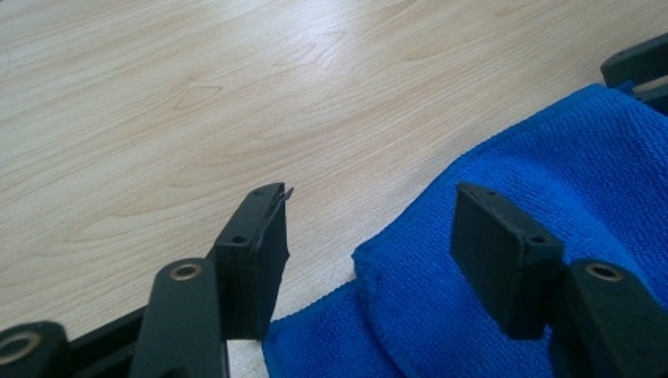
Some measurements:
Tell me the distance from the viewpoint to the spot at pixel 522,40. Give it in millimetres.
246 millimetres

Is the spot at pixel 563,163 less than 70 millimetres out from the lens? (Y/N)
N

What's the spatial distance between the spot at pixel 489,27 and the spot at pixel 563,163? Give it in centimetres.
15.2 centimetres

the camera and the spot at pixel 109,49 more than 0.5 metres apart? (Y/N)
N

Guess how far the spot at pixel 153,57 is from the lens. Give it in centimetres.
23.3 centimetres

